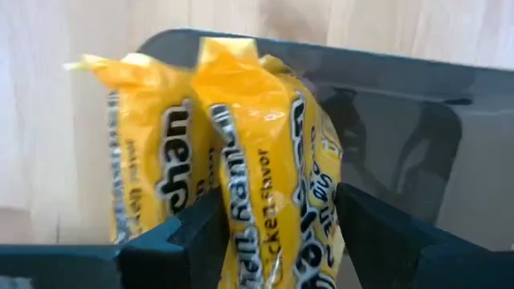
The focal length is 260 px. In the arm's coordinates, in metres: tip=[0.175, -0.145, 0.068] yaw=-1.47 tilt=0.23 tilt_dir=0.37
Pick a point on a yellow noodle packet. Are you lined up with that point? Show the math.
Yellow noodle packet: at (265, 160)
Where the gripper would land: (283, 192)
Gap right in the picture ~ -0.006 m
Gap up in the picture ~ 0.019 m
Picture right, in the arm's axes = (cos(yaw), sin(yaw)) = (cos(-1.47), sin(-1.47)) = (0.101, -0.995)
Picture up, in the arm's axes = (-sin(yaw), cos(yaw)) = (0.995, 0.101)
Move = gap right * picture right + gap up * picture up = -0.006 * (0.101, -0.995) + 0.019 * (0.995, 0.101) = (0.018, 0.008) m
New position = tip + move = (0.175, -0.145) + (0.018, 0.008) = (0.193, -0.137) m
Length of the move = sqrt(0.018**2 + 0.008**2) = 0.01970 m
Lined up (within 0.02 m)? 0.01970 < 0.02, so yes
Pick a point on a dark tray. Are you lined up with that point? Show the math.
Dark tray: at (401, 104)
Where the gripper would land: (283, 192)
Gap right in the picture ~ 0.081 m
Gap up in the picture ~ 0.038 m
Picture right, in the arm's axes = (cos(yaw), sin(yaw)) = (cos(-1.47), sin(-1.47)) = (0.101, -0.995)
Picture up, in the arm's axes = (-sin(yaw), cos(yaw)) = (0.995, 0.101)
Move = gap right * picture right + gap up * picture up = 0.081 * (0.101, -0.995) + 0.038 * (0.995, 0.101) = (0.046, -0.077) m
New position = tip + move = (0.175, -0.145) + (0.046, -0.077) = (0.221, -0.222) m
Length of the move = sqrt(0.046**2 + (-0.077)**2) = 0.090 m
Lined up (within 0.02 m)? 0.090 >= 0.02, so no
